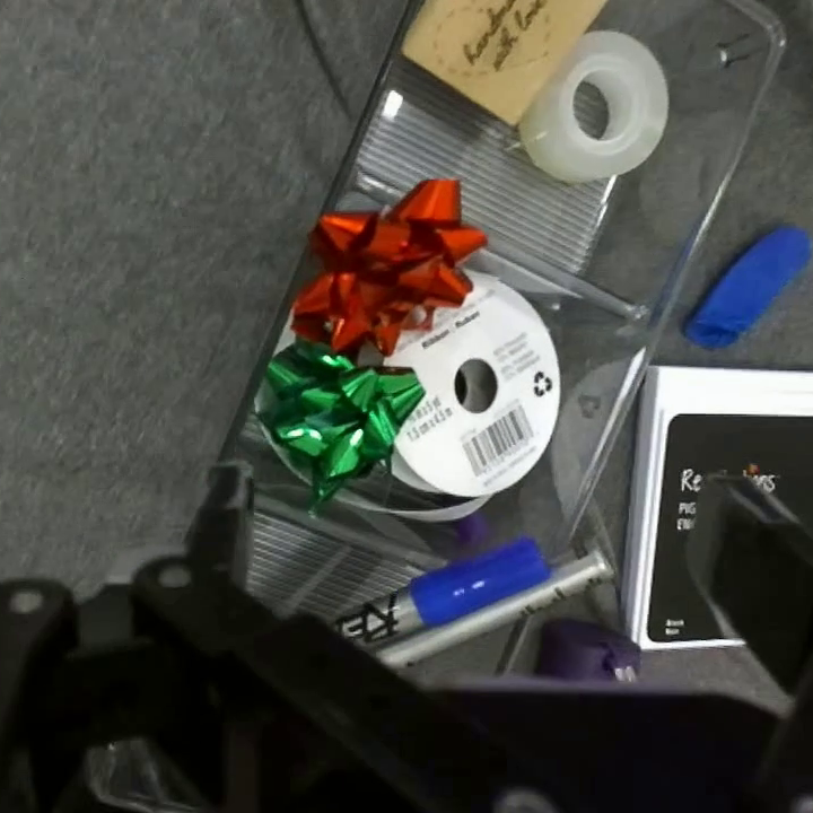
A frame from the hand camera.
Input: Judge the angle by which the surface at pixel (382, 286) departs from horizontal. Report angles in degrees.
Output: 45
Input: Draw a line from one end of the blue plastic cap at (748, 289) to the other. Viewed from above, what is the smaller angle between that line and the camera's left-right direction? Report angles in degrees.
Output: 46
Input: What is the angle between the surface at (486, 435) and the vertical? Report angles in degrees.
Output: 73
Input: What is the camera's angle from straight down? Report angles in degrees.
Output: 20
